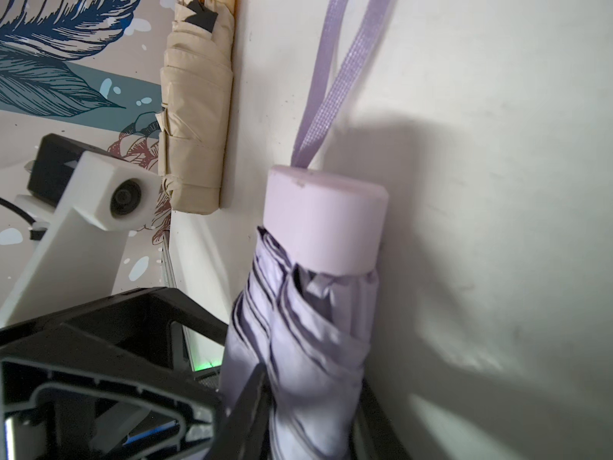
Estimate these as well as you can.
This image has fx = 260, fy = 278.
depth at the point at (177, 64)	18 cm
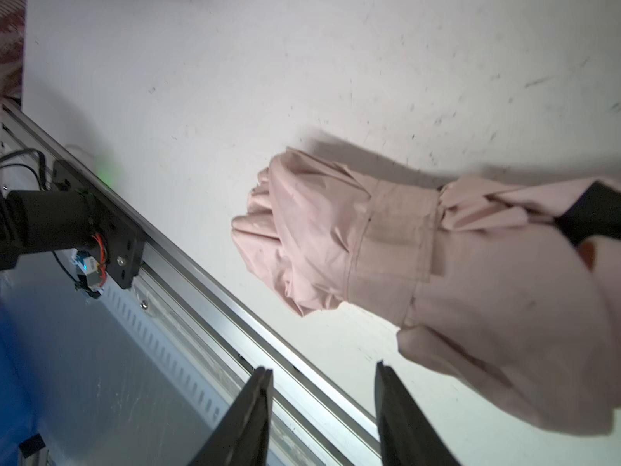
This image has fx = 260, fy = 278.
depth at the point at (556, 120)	12 cm
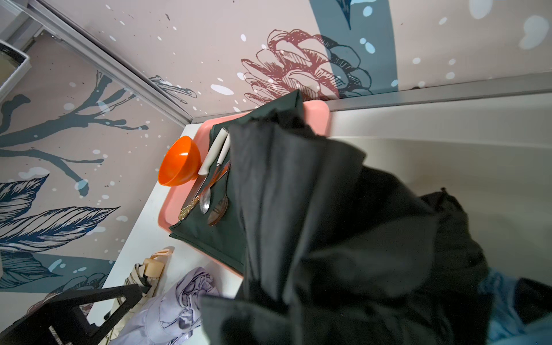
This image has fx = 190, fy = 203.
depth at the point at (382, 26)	23 cm
